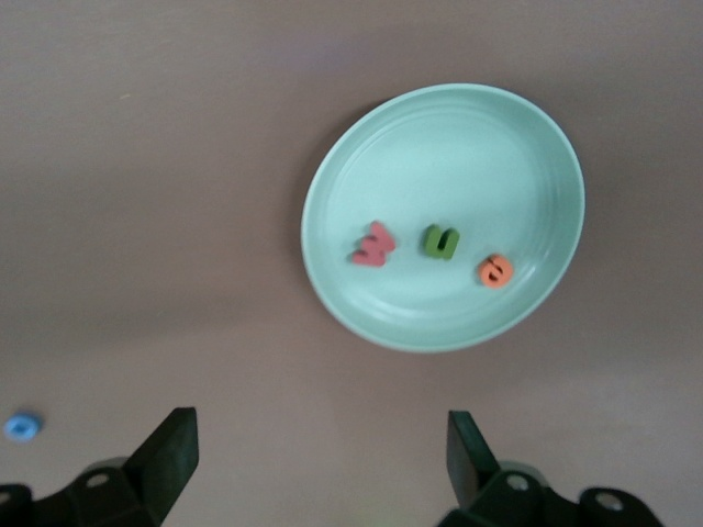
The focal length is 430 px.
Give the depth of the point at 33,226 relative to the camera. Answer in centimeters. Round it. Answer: 30 centimeters.
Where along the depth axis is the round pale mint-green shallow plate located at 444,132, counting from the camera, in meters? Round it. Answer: 0.29 meters.
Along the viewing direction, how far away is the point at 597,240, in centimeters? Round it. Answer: 34 centimeters.
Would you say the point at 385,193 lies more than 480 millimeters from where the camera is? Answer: No.
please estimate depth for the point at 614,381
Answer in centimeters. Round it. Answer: 40 centimeters.
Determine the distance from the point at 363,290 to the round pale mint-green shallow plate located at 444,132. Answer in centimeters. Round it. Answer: 13 centimeters.
